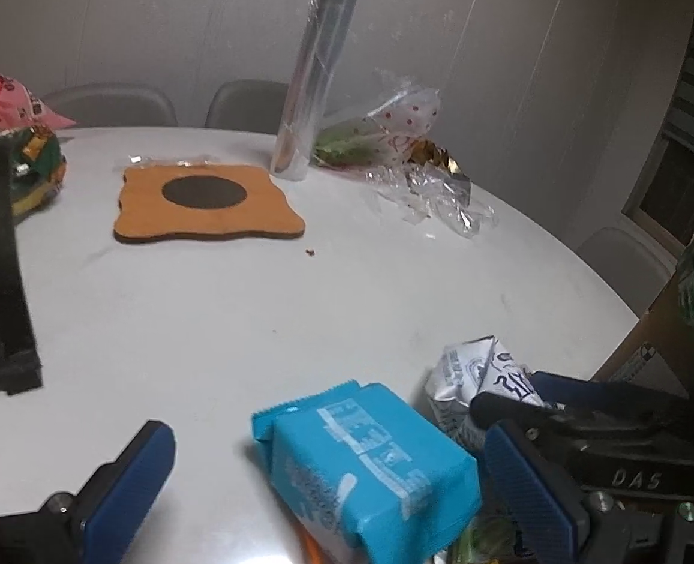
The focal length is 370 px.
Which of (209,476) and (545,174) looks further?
(545,174)

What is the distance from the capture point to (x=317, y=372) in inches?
8.93

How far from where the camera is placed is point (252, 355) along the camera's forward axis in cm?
22.2

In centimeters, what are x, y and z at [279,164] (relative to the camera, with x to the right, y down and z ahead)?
(-9.2, -16.4, 48.2)

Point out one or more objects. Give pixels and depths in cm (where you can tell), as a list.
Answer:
- blue snack pack (368, 486): 12.0 cm
- white table (224, 318): 24.1 cm
- orange mat (206, 204): 34.8 cm
- upright clear roll (314, 72)

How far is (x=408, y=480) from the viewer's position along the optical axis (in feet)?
0.409

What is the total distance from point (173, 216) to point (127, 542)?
30.6 cm

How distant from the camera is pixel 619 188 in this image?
1.596 m

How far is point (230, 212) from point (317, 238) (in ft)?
0.298

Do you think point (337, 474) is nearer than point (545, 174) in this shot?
Yes

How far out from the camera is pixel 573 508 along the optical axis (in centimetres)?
5.9

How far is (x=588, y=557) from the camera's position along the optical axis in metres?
0.045

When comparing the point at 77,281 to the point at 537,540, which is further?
the point at 77,281

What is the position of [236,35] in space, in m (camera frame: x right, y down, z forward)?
(-0.297, -0.704, 0.833)

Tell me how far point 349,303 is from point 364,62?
1021 millimetres

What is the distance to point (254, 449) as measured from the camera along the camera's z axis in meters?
0.170

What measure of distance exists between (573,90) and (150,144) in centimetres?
174.6

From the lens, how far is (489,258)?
472 mm
